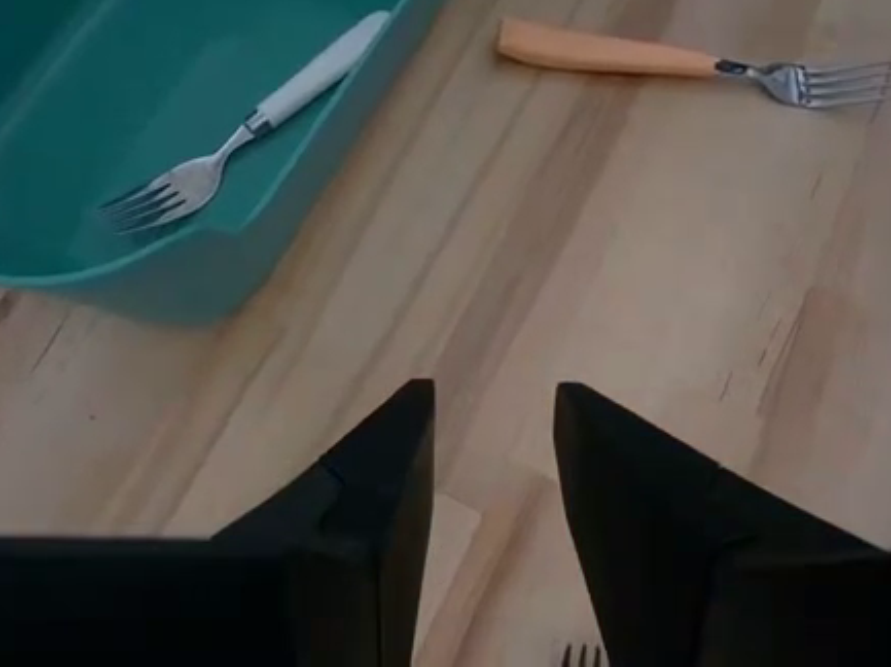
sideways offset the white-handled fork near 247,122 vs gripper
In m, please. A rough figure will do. I'd say 0.10 meters left.
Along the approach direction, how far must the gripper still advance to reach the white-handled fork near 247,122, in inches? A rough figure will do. I'd say 9 inches.
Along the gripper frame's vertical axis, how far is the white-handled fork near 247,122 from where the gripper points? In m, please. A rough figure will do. You'd move 0.03 meters up.
